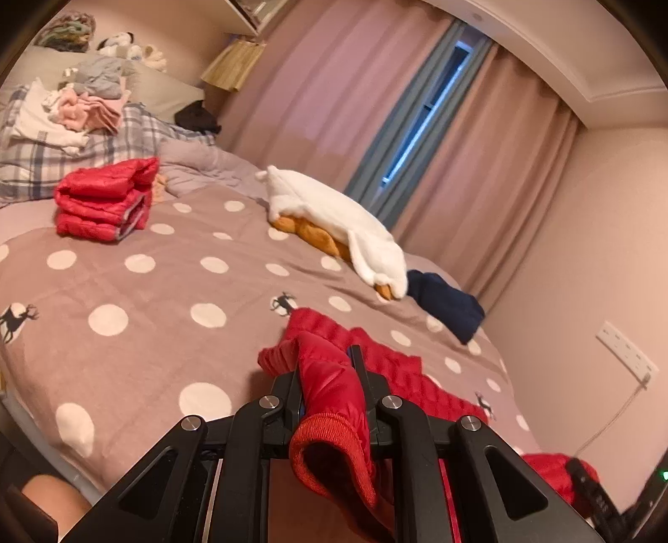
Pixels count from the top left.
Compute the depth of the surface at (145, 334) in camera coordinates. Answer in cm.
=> The surface at (145, 334) sits about 29.0 cm away.
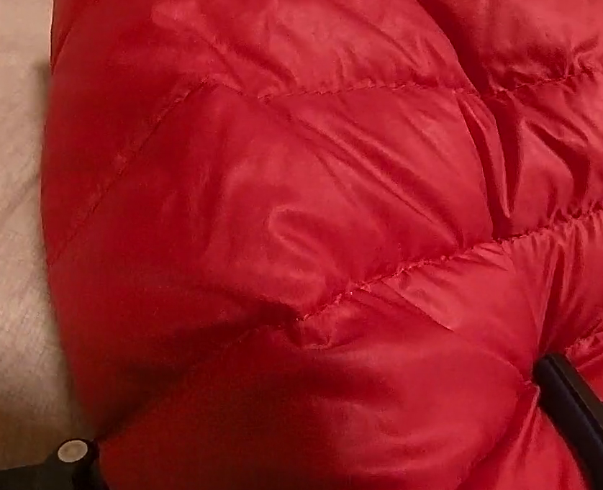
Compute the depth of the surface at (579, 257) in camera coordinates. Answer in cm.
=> The surface at (579, 257) sits about 8.2 cm away.
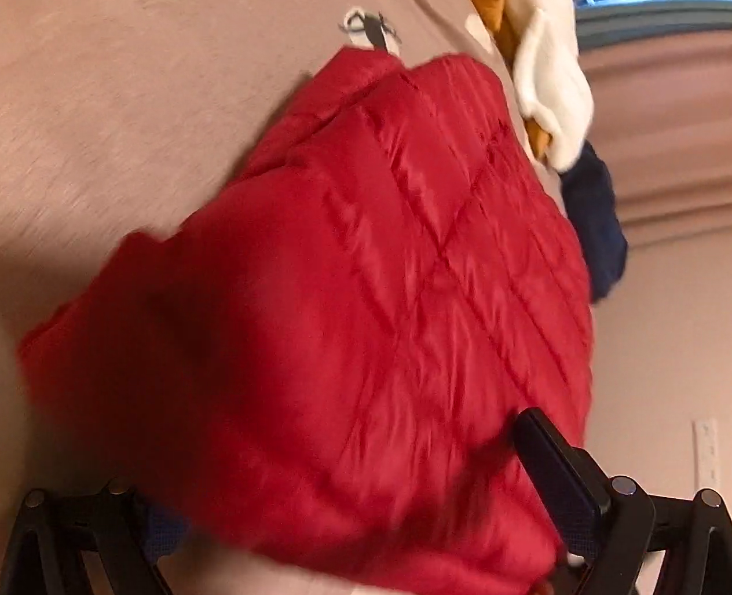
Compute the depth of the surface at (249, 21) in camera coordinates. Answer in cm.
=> The surface at (249, 21) sits about 12.5 cm away.
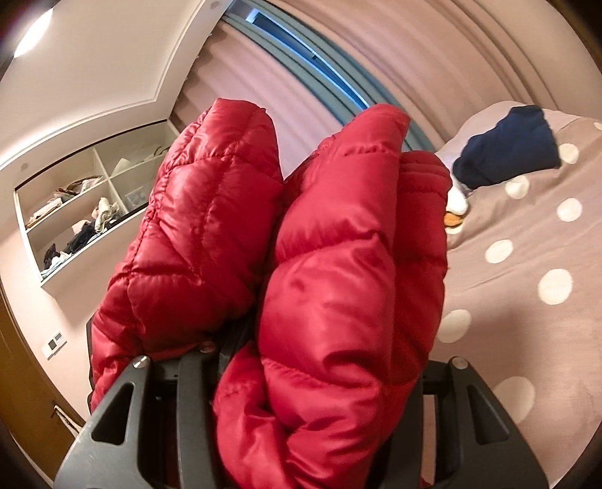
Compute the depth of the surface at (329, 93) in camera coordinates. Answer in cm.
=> The surface at (329, 93) sits about 111.7 cm away.
